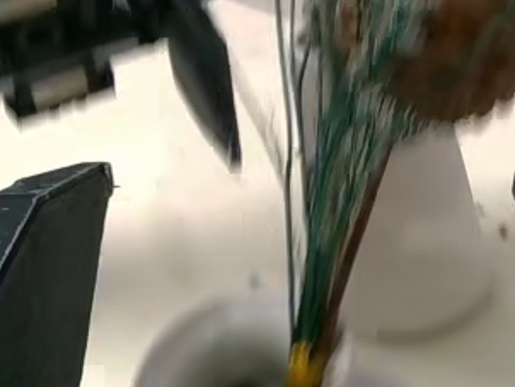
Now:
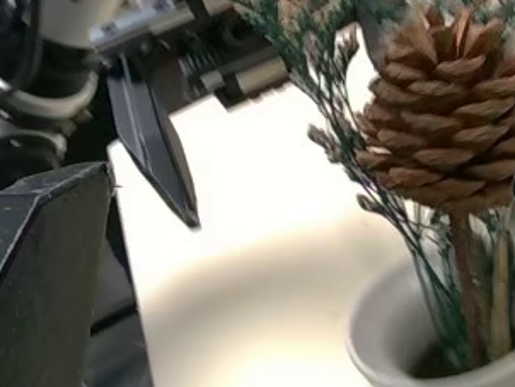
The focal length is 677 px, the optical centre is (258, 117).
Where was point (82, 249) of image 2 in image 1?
on the gripper
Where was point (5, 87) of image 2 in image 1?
out of view
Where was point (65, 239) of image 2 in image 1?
on the gripper
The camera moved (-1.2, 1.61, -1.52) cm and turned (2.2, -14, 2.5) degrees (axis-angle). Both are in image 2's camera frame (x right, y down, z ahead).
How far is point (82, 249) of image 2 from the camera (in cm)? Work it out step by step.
Same point in image 1: it moves with the camera, so can't triangulate
Depth by eye ≈ 9.1 cm
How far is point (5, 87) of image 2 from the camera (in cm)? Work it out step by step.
Same point in image 1: out of view, so can't triangulate
Depth by eye ≈ 36.6 cm
